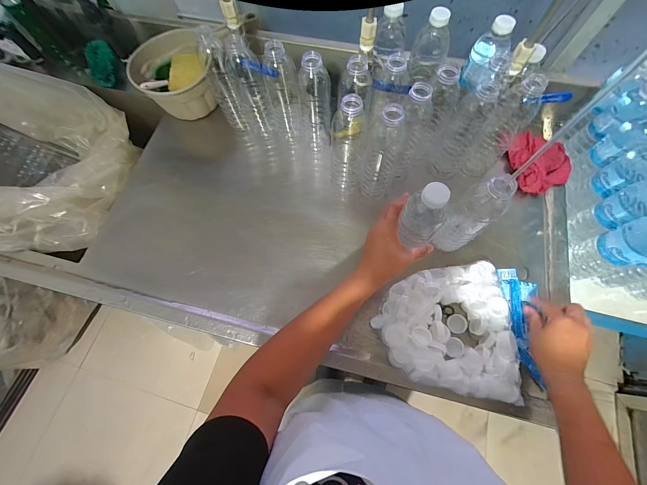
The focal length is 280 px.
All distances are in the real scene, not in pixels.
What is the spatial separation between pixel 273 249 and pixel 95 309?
127.9 cm

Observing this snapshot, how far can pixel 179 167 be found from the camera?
2.158 feet

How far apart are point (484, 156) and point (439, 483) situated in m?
0.553

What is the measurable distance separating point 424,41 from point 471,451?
0.614 m

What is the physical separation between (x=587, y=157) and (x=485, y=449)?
1.175 meters

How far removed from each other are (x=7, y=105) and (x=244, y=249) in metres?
0.576

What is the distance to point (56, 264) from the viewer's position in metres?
0.546

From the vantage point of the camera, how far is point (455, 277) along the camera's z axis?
0.492 meters

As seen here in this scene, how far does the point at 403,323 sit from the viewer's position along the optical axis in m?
0.449

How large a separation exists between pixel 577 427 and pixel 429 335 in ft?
0.639

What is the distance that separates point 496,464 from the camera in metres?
1.077

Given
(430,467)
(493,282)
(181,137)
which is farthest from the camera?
(181,137)

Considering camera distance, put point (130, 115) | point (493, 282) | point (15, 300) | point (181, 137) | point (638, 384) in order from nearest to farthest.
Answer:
point (493, 282) < point (181, 137) < point (130, 115) < point (15, 300) < point (638, 384)

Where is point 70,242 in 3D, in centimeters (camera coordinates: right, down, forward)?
(-51.8, 0.0, 57.7)

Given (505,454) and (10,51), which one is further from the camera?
(505,454)

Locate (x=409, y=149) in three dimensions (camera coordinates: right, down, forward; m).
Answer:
(0.169, -0.183, 0.556)

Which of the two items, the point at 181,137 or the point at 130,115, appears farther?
the point at 130,115

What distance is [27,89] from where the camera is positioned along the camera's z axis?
1.941ft

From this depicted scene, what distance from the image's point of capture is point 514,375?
426 millimetres

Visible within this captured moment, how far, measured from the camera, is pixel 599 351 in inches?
49.87

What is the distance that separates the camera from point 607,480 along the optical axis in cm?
31.3

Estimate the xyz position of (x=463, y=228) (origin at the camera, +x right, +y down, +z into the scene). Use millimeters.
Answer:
(229, -23, 460)

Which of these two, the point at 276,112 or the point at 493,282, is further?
the point at 276,112
